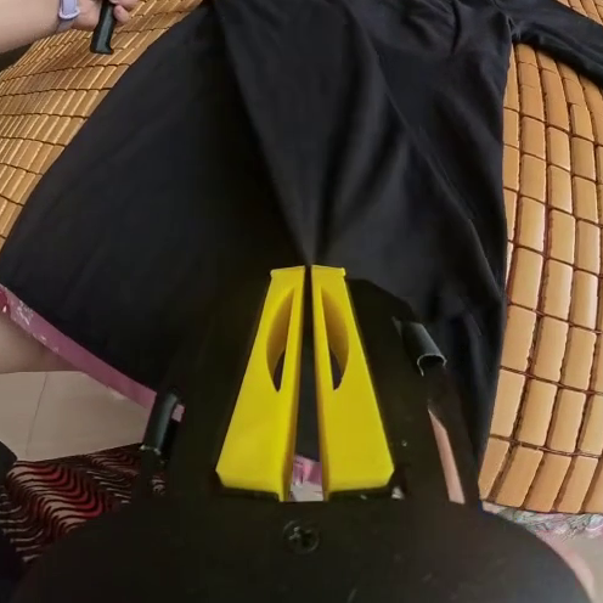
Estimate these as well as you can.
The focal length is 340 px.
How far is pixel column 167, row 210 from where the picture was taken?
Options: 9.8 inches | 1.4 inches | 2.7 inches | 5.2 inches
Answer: 9.8 inches
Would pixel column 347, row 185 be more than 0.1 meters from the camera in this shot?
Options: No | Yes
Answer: Yes
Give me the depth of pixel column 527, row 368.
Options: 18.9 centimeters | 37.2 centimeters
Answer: 18.9 centimeters
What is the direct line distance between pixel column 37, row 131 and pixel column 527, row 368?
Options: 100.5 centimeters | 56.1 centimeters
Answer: 56.1 centimeters
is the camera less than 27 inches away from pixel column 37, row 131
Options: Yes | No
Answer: Yes
